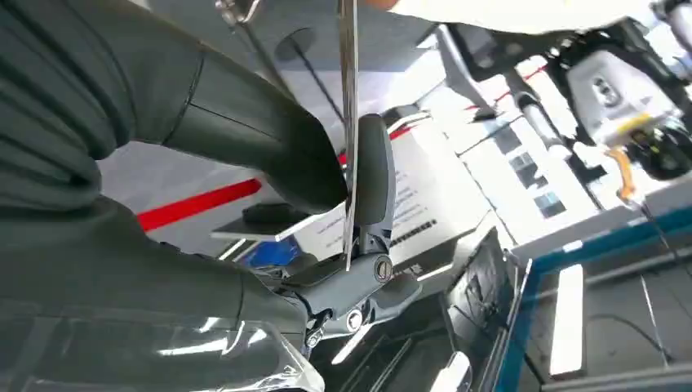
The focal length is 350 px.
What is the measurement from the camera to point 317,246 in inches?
266.43

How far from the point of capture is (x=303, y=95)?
10.310 ft

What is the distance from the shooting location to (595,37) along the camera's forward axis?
147.2cm
